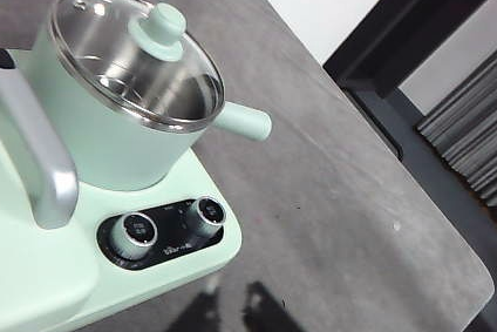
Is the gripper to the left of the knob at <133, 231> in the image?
no
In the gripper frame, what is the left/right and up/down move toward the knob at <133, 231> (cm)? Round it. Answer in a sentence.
Move 8 cm to the left and 11 cm down.
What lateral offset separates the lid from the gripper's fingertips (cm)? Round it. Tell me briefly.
Approximately 8 cm to the left.
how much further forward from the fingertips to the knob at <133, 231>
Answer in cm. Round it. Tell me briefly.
The knob at <133, 231>: 26 cm.
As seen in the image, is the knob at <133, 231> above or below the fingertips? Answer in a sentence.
The knob at <133, 231> appears above the fingertips in the image.
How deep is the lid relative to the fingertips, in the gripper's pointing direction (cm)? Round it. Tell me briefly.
Roughly 32 cm ahead of the tips.
